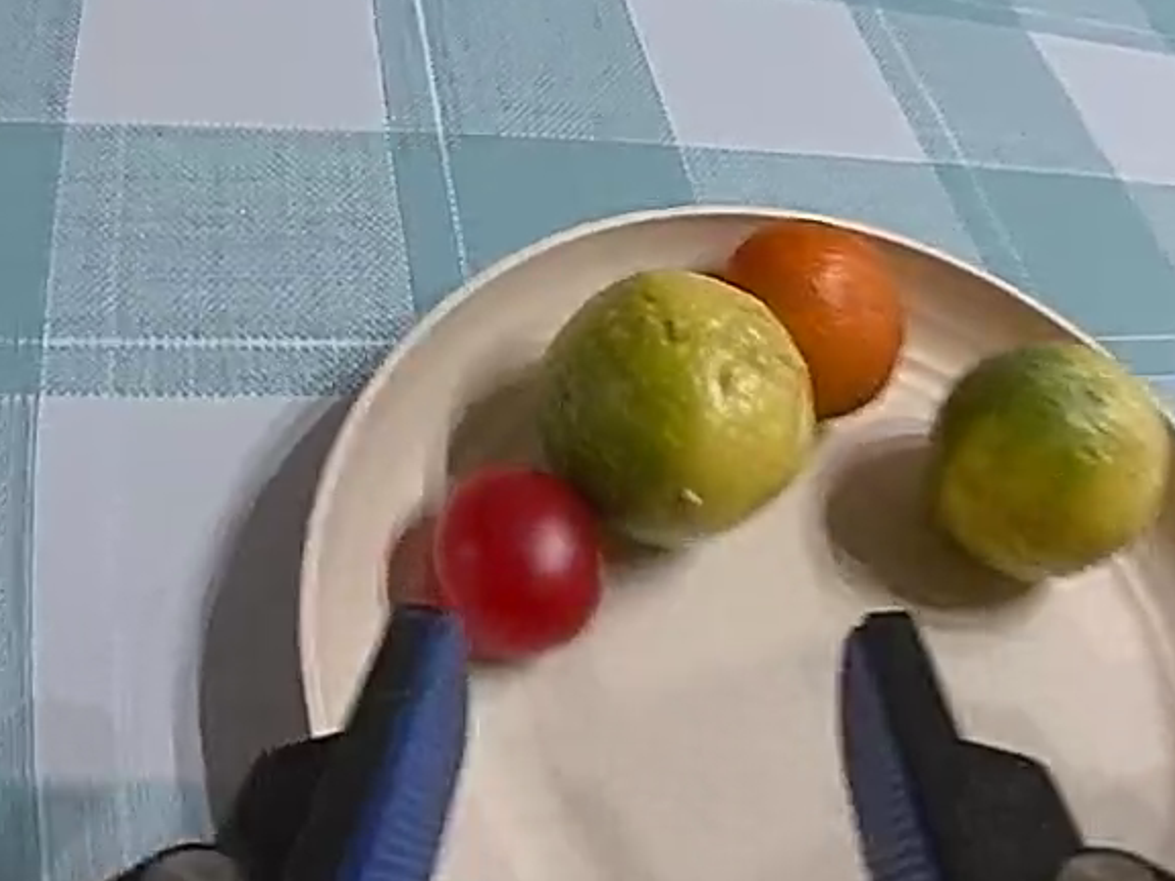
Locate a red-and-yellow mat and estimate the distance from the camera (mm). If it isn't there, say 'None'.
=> None
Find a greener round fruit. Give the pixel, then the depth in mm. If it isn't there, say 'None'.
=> (x=1051, y=457), 223 mm
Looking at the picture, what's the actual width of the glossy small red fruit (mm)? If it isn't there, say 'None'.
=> 27 mm.
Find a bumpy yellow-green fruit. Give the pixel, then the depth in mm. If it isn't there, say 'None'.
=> (x=678, y=402), 201 mm
